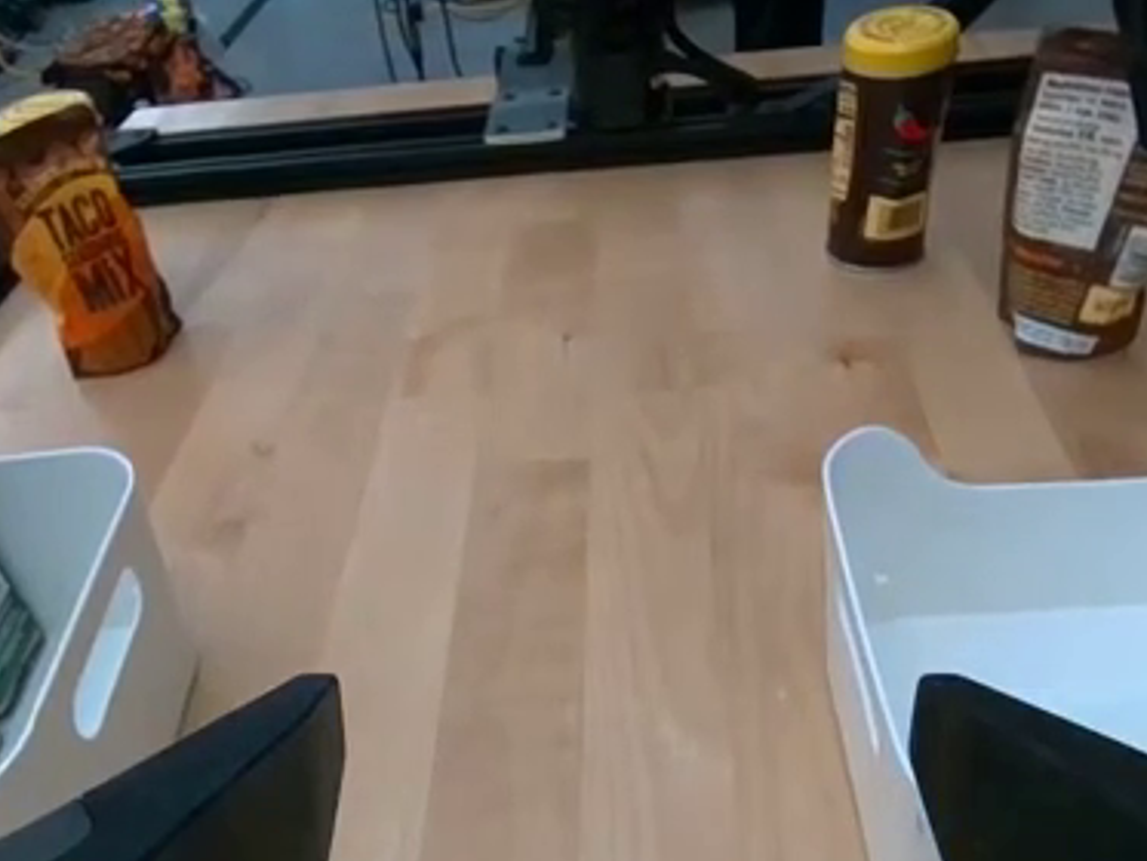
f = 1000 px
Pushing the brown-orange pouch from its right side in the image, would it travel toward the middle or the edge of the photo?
the middle
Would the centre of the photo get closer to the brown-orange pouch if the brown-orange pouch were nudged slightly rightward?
no
